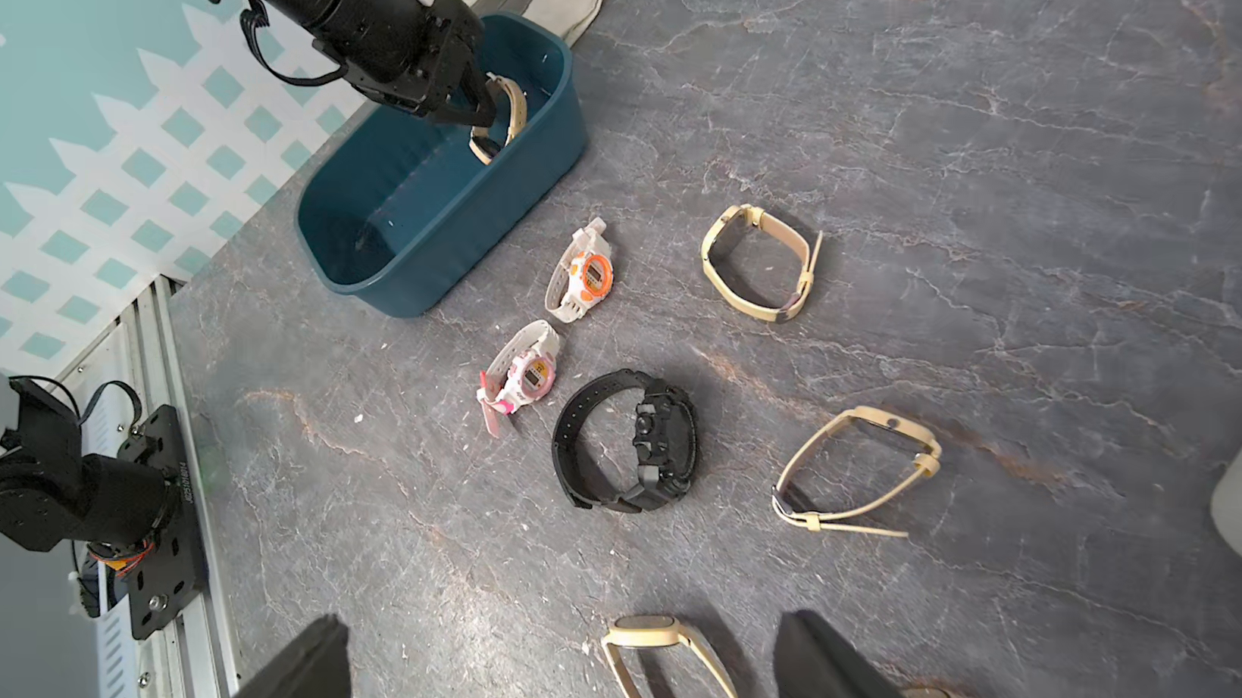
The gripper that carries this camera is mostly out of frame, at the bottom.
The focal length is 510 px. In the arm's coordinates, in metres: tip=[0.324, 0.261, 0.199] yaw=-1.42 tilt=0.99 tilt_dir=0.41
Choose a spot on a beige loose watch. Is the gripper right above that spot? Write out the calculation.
Beige loose watch: pixel (670, 697)
Where the gripper would land: (697, 653)
Offset right in the picture ≈ -0.018 m
Offset up in the picture ≈ -0.018 m
Picture right, in the arm's axes = (cos(yaw), sin(yaw)) = (cos(-1.42), sin(-1.42)) = (0.150, -0.989)
Picture up, in the arm's axes = (-sin(yaw), cos(yaw)) = (0.989, 0.150)
Move = offset right × picture right + offset up × picture up = -0.018 × (0.150, -0.989) + (-0.018) × (0.989, 0.150) = (-0.021, 0.015) m
New position = tip + move = (0.324, 0.261) + (-0.021, 0.015) = (0.303, 0.276) m
Length of the move = √((-0.021)² + 0.015²) = 0.026 m
Lined up (within 0.02 m)? 0.026 ≥ 0.02, so no
